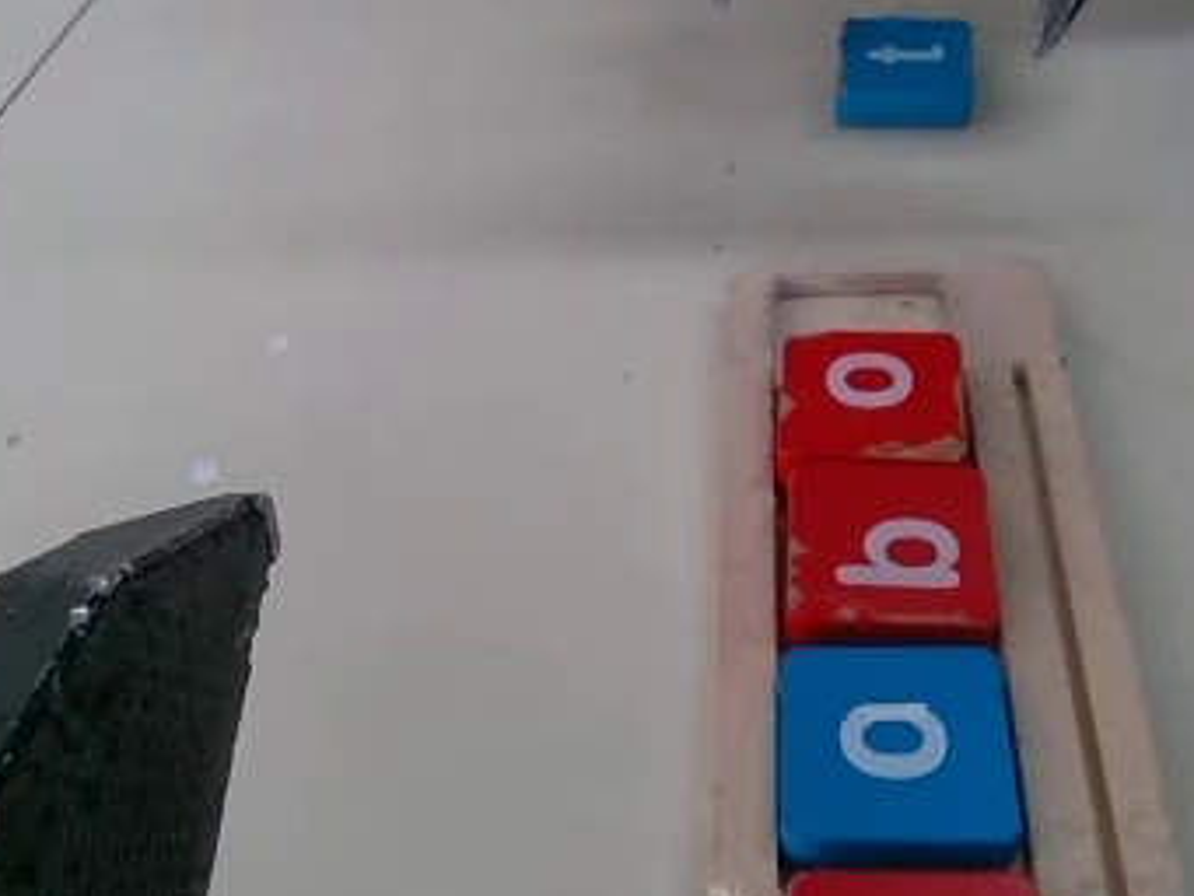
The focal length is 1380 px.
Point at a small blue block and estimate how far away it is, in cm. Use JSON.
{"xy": [908, 71], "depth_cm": 30.5}
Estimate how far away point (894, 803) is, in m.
0.18
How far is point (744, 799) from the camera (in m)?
0.19
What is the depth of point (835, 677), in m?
0.20
